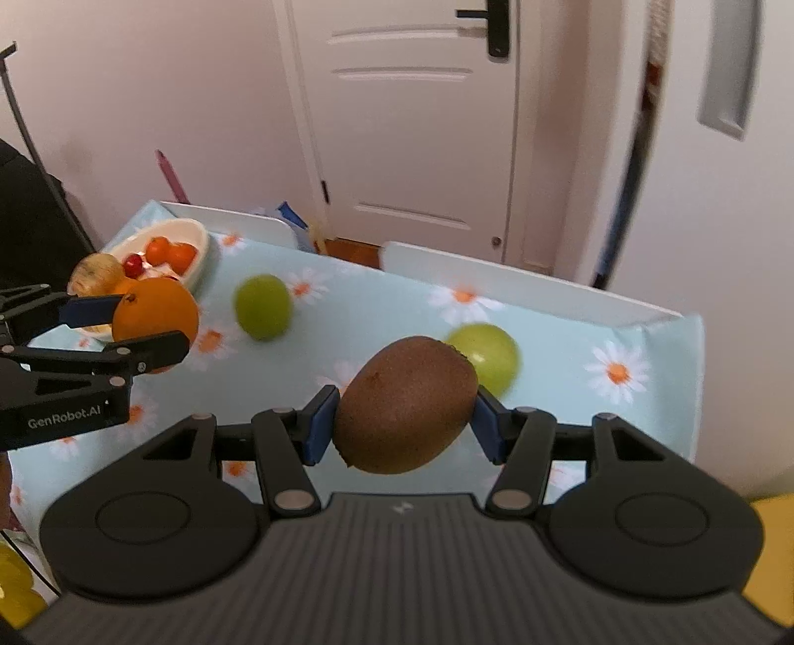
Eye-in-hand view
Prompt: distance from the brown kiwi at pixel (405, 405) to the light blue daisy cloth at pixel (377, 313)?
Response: About 19.9 cm.

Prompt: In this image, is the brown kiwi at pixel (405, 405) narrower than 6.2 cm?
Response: yes

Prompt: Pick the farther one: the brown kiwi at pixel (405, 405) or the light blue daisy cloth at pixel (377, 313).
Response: Farther: the light blue daisy cloth

